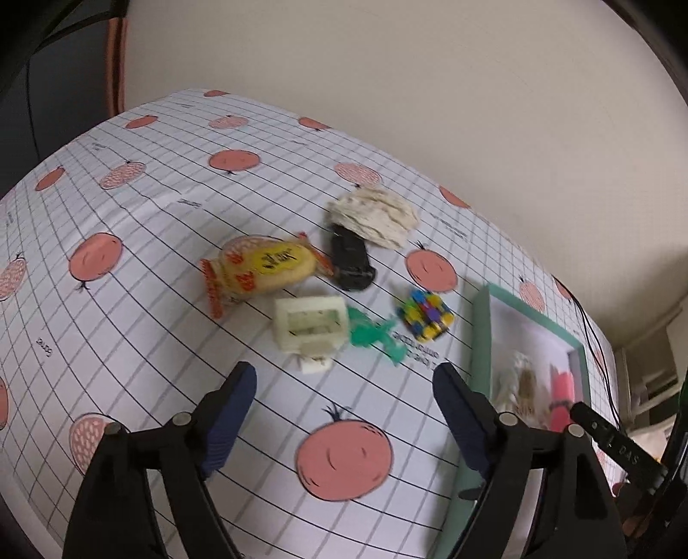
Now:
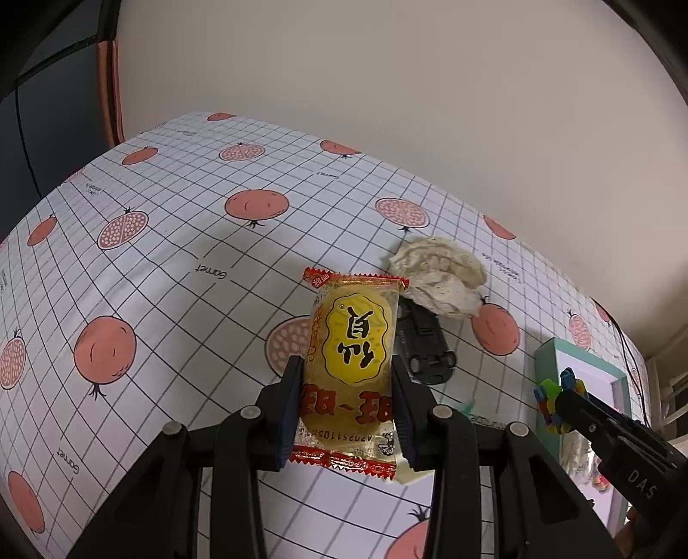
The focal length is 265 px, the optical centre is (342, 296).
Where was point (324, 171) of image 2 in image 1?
[296, 140]
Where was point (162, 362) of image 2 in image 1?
[140, 262]
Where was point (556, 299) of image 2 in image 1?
[506, 264]
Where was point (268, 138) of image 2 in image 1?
[253, 112]
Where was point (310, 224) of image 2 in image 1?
[274, 176]
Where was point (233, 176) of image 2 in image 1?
[218, 139]
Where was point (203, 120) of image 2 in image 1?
[199, 95]
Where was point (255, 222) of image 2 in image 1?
[230, 172]
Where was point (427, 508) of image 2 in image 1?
[342, 409]
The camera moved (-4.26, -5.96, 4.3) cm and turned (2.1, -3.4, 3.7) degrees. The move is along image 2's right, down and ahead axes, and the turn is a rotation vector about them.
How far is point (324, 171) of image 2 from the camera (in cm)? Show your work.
Match in image 1: (296, 140)
Lens distortion: too large to triangulate
Estimated depth ≈ 33.7 cm
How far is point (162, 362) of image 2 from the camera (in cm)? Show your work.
Match in image 1: (140, 262)
Lens distortion: too large to triangulate
Estimated depth ≈ 15.5 cm
